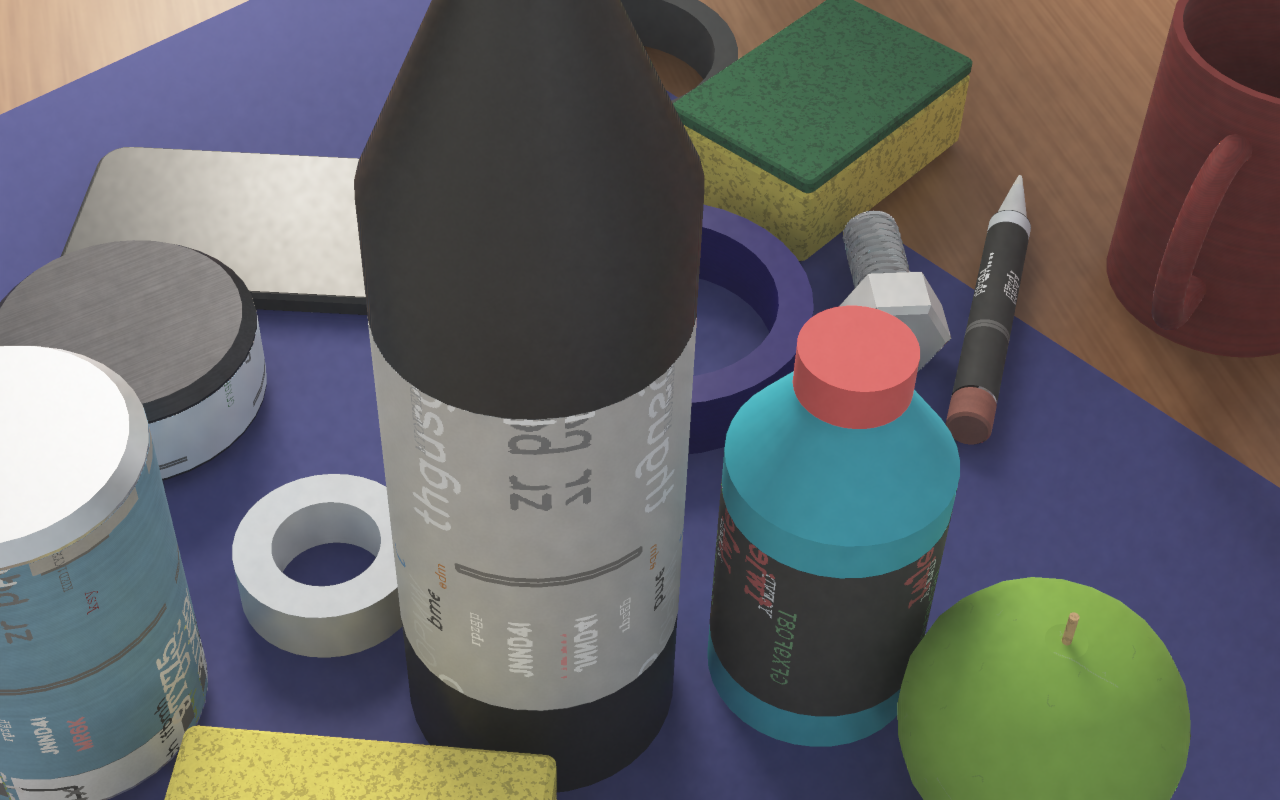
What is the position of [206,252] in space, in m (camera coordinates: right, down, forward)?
(-0.151, -0.051, 0.650)

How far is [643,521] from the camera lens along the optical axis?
44.5 centimetres

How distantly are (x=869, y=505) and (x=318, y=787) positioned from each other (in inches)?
6.09

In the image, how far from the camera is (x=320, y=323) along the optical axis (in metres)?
0.639

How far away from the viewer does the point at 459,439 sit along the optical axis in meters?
0.413

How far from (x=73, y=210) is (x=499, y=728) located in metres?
0.295

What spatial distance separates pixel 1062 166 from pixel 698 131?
148 millimetres

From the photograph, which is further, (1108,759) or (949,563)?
(949,563)

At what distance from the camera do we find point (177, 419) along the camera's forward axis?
56.8 centimetres

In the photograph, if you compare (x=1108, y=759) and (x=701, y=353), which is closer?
(x=1108, y=759)

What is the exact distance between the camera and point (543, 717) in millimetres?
486

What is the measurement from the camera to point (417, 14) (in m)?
0.767

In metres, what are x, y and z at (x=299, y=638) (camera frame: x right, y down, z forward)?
(-0.098, 0.069, 0.536)

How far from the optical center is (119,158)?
0.685 metres

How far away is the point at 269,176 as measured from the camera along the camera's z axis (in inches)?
26.75

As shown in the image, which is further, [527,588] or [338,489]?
[338,489]

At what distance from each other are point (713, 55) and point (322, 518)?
0.261 m
